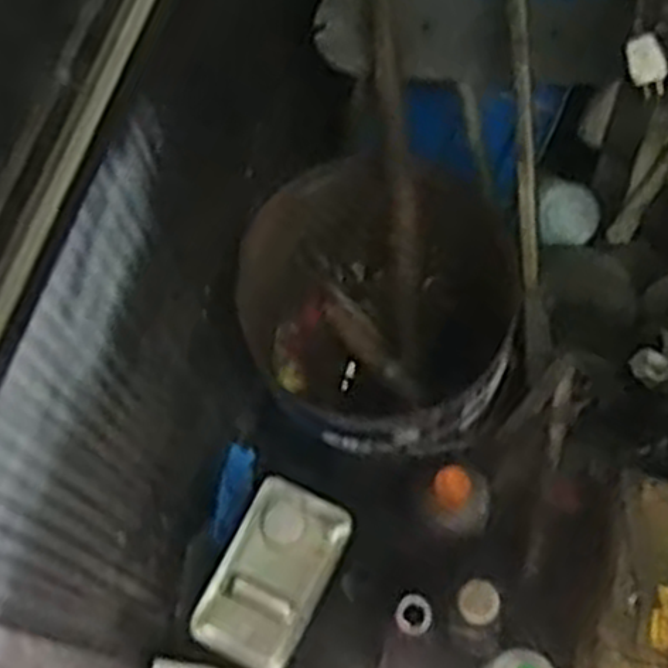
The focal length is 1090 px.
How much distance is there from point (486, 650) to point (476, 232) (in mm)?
448

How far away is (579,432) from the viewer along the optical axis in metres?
1.191

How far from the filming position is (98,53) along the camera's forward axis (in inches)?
27.99

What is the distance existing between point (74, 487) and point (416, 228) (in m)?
0.481

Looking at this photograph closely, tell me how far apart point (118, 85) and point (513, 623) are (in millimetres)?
828

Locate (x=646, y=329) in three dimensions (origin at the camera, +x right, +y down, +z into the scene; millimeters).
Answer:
(367, -6, 1266)

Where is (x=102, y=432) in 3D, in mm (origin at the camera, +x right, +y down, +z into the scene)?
(-181, 77, 870)

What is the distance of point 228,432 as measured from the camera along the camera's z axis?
132.3 centimetres

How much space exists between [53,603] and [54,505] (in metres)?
0.100

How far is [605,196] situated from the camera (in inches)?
48.96

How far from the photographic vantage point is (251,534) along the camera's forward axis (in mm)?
1108

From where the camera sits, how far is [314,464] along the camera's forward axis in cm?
129.3

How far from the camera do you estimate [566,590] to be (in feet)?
3.969

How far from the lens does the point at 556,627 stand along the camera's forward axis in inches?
47.85

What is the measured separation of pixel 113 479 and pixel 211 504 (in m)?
0.367

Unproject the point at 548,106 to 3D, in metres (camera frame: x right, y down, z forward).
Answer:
(0.234, -0.248, 1.175)

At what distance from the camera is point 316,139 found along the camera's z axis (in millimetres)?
1178
